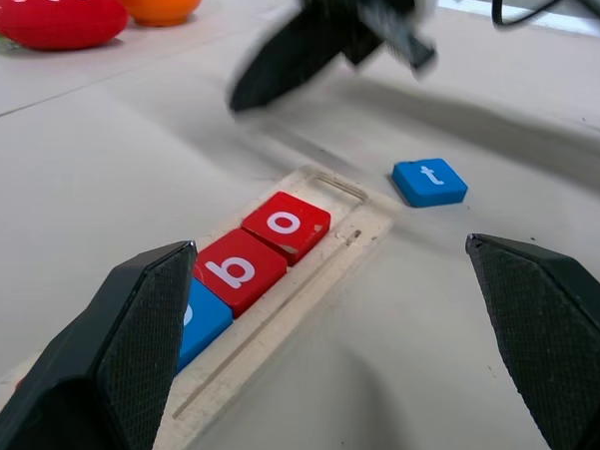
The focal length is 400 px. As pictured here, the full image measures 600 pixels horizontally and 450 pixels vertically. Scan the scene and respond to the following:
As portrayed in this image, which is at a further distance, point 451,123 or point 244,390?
point 451,123

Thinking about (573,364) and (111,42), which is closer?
(573,364)

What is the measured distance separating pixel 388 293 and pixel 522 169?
143 millimetres

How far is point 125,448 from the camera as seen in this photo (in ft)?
0.20

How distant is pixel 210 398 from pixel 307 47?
171 millimetres

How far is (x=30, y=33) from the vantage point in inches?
12.49

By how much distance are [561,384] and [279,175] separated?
0.18 meters

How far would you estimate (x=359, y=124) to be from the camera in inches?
10.83

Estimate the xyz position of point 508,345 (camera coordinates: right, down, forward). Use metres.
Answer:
(0.045, 0.026, 0.084)

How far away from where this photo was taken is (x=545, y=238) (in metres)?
0.20

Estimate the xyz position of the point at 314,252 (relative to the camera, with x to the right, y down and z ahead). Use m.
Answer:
(0.007, 0.013, 0.175)

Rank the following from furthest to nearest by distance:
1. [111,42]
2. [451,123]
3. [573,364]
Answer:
[111,42]
[451,123]
[573,364]

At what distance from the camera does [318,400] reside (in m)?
0.13

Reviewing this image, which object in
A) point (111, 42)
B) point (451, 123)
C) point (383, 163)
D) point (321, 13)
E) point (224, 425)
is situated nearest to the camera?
point (224, 425)

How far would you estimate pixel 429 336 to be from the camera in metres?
0.15

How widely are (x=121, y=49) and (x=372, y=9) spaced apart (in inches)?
11.10

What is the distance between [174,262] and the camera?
90mm

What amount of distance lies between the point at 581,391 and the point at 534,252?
0.088 ft

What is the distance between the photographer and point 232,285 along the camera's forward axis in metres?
0.15

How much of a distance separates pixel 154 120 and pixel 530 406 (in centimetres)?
25.9

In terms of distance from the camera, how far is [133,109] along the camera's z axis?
274 millimetres

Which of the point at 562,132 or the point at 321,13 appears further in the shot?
the point at 562,132

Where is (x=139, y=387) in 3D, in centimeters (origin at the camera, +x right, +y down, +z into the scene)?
(-2.8, 2.8, 6.7)
